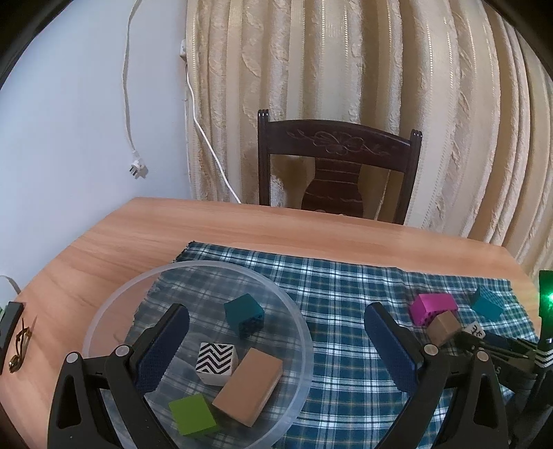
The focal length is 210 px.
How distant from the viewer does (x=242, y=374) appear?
0.451ft

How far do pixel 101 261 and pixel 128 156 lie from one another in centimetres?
36.8

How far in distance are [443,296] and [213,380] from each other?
27.2 centimetres

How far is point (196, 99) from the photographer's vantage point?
54.7cm

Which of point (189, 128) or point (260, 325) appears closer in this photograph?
point (260, 325)

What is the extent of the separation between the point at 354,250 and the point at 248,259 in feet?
0.560

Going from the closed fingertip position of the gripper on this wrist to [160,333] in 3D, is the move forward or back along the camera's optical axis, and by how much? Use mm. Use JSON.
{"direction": "back", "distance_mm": 55}

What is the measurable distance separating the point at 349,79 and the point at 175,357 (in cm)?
66.3

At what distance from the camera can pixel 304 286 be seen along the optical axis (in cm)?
26.4

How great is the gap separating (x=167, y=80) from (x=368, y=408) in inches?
36.27

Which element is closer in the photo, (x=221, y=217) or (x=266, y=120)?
(x=221, y=217)

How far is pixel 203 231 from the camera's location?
36.7cm

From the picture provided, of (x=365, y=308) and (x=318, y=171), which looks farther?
(x=318, y=171)

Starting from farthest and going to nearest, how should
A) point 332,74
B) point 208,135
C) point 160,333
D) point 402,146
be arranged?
point 208,135, point 332,74, point 402,146, point 160,333

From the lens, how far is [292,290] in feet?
0.840

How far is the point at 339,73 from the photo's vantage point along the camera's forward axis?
0.420m

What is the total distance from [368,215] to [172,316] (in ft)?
2.124

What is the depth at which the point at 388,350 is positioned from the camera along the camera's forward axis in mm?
76

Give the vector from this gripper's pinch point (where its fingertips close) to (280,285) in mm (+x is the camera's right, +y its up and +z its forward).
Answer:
(3, -18, 134)

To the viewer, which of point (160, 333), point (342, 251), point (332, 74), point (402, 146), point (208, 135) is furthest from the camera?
point (208, 135)

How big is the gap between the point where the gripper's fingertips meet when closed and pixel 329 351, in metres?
0.103

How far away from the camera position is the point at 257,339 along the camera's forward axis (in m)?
0.197

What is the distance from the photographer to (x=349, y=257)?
31.8 centimetres

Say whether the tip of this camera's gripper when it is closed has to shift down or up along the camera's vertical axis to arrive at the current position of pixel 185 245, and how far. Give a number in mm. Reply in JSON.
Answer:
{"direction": "up", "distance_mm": 32}

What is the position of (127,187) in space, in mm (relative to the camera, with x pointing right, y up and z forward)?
(-447, 166, 503)

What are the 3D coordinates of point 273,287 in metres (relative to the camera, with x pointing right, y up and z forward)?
(-0.005, -0.046, 0.217)

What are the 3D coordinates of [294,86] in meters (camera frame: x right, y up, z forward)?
(0.051, 0.466, 0.510)
